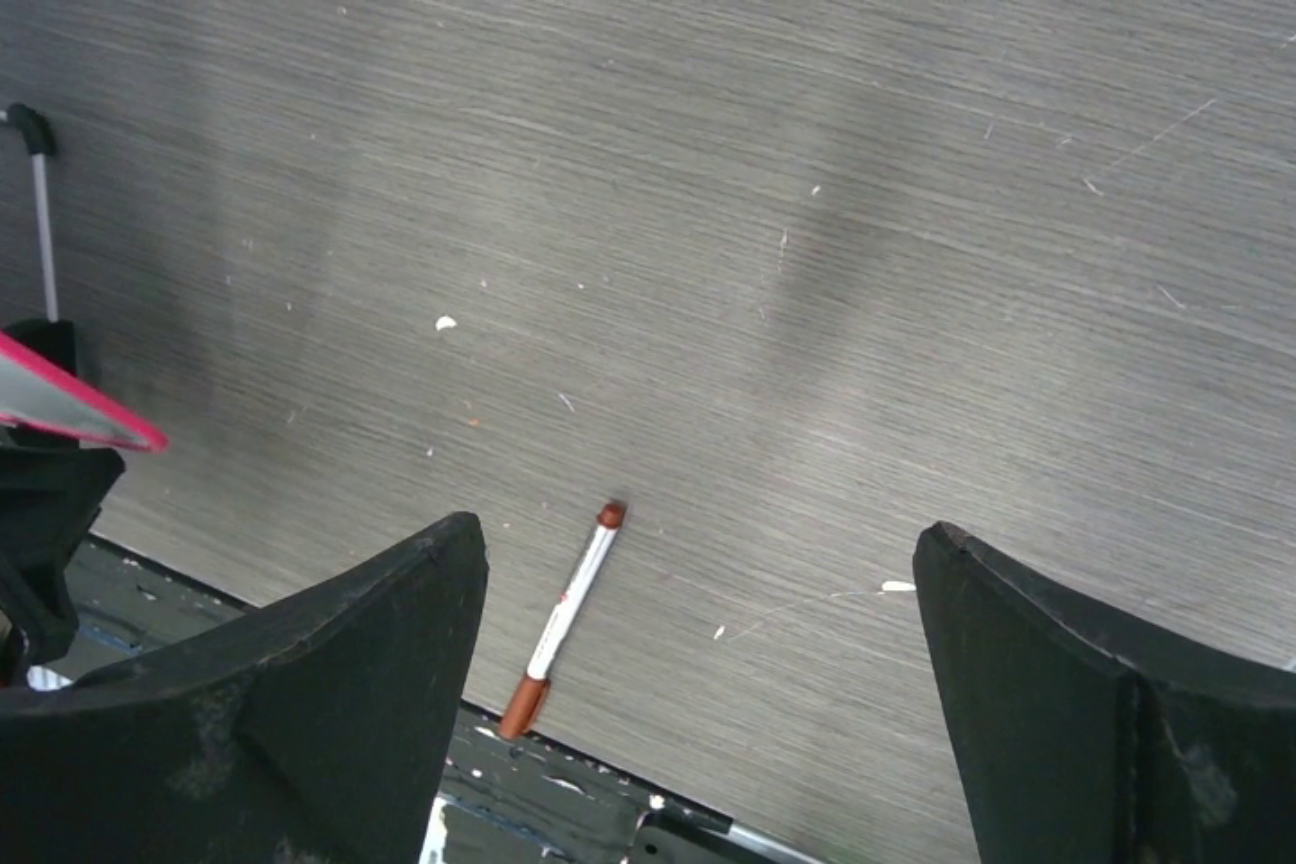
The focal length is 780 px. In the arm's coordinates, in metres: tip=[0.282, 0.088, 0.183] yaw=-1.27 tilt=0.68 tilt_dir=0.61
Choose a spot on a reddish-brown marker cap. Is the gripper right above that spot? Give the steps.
Reddish-brown marker cap: at (530, 693)
Where the gripper would land: (808, 388)
Offset right in the image ≈ -0.134 m
Offset up in the image ≈ -0.157 m
Image right, in the arm's axes = (cos(yaw), sin(yaw)) = (cos(-1.27), sin(-1.27)) = (0.296, -0.955)
Image up, in the arm's axes = (-sin(yaw), cos(yaw)) = (0.955, 0.296)
Move = offset right × image right + offset up × image up = -0.134 × (0.296, -0.955) + (-0.157) × (0.955, 0.296) = (-0.190, 0.081) m
Target = tip + move = (0.282, 0.088) + (-0.190, 0.081) = (0.092, 0.169) m
Distance to move = √((-0.190)² + 0.081²) = 0.207 m
Lined up (within 0.02 m)? 0.207 ≥ 0.02, so no
